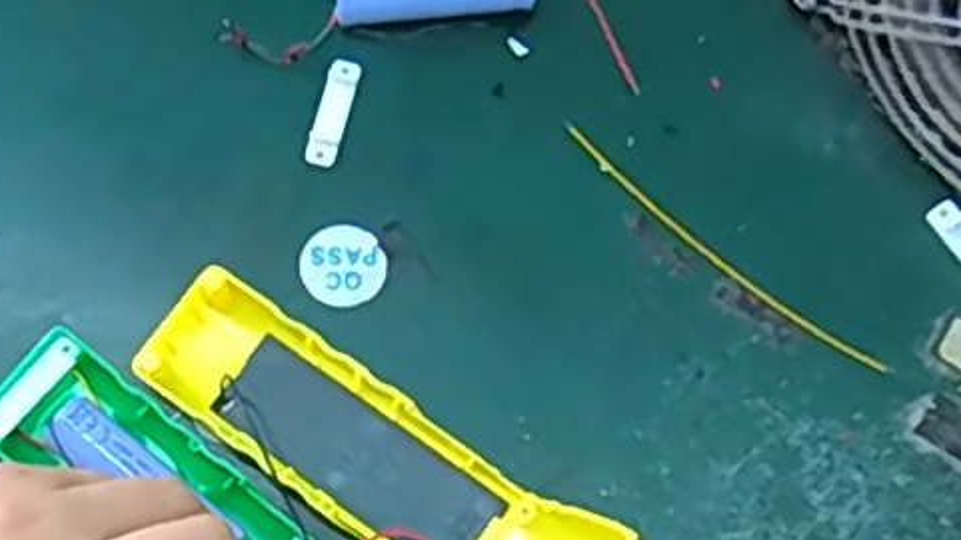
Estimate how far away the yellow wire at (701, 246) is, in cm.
37.7
